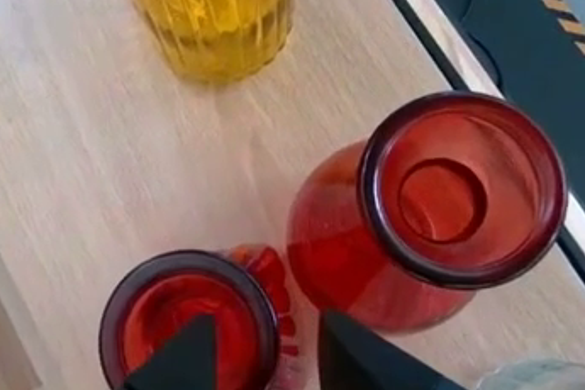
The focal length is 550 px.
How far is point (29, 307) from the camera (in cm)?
22.9
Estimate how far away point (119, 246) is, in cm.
22.8
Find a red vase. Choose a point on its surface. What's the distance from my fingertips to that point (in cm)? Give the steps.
Where the fingertips would meet: at (268, 336), depth: about 10.9 cm
Red vase: at (429, 209), depth: about 12.8 cm
Forward = object depth - fingertip depth = 12.8 - 10.9 = 1.9 cm
Right of the fingertips: about 3.9 cm
Down from the fingertips: about -2.6 cm
Distance = sqrt(forward^2 + right^2 + down^2) = sqrt(1.9^2 + 3.9^2 + (-2.6)^2) = 5.1 cm
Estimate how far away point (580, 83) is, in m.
1.154
